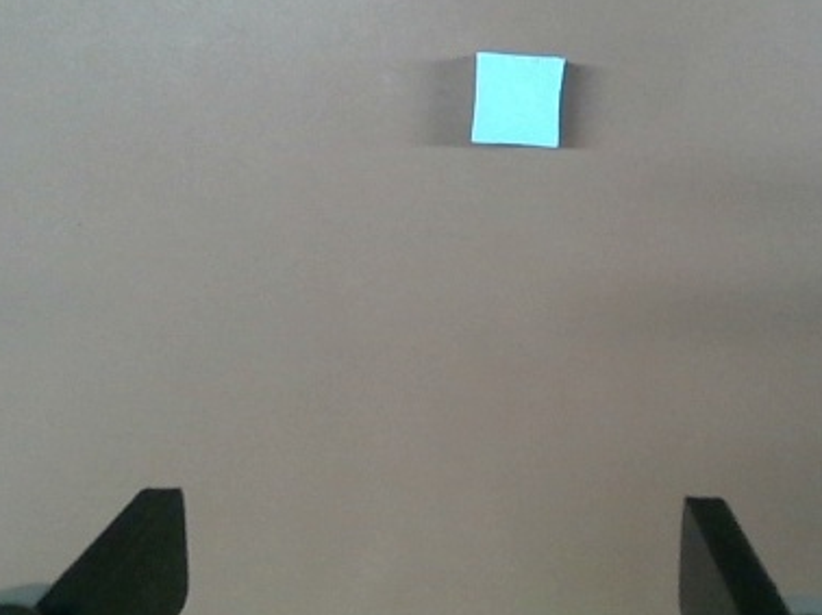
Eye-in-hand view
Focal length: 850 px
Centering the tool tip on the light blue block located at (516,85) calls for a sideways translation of 2.9 centimetres to the right.
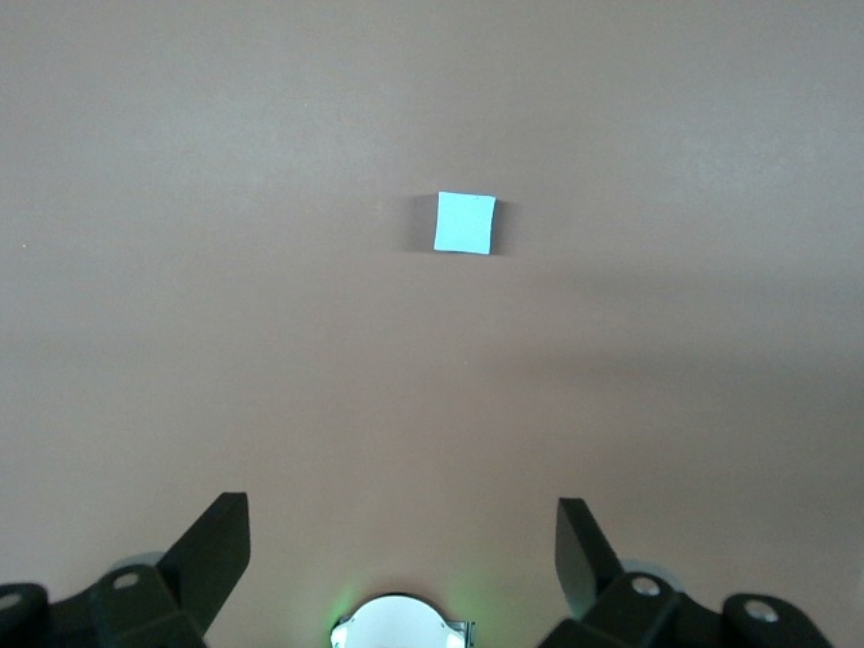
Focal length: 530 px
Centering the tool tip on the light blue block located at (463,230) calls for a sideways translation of 3.8 centimetres to the right.
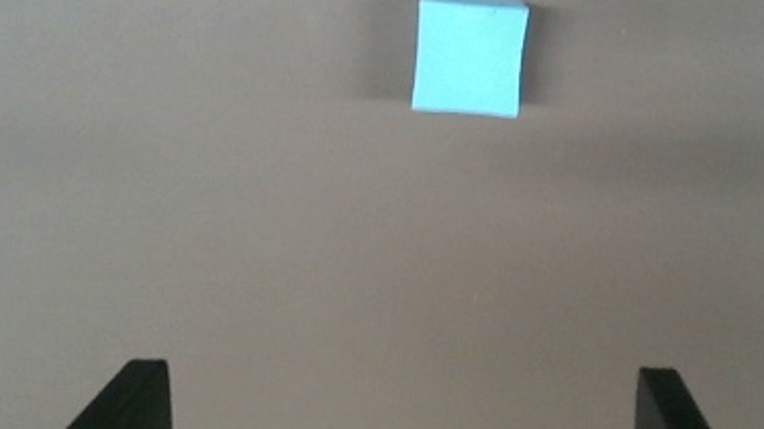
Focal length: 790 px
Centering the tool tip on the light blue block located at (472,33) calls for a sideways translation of 2.0 centimetres to the right.
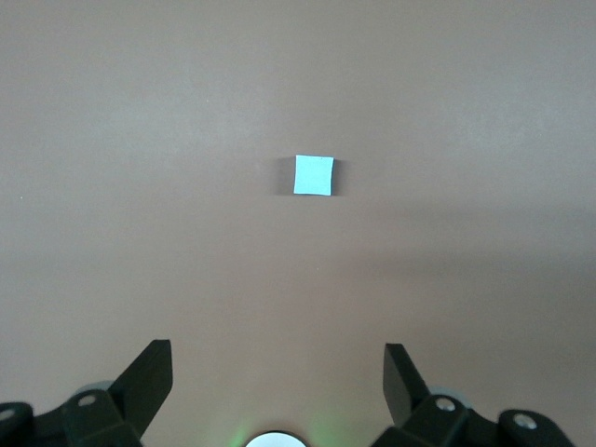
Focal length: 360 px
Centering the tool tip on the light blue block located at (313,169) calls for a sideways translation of 2.9 centimetres to the right.
